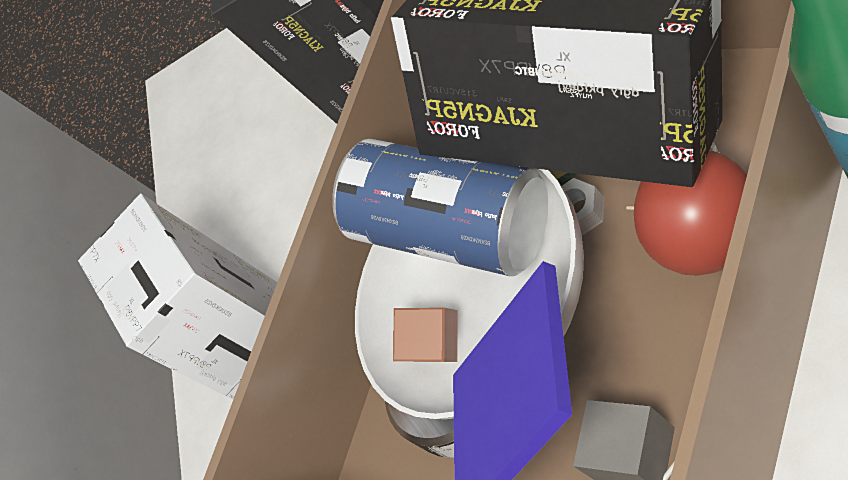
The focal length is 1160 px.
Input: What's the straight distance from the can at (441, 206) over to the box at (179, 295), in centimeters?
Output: 17.5
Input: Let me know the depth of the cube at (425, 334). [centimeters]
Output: 72.3
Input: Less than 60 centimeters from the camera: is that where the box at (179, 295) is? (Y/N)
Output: N
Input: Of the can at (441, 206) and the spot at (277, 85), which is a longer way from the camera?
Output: spot at (277, 85)
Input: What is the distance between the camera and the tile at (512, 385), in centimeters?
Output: 61.3
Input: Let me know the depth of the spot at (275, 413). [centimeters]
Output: 75.1
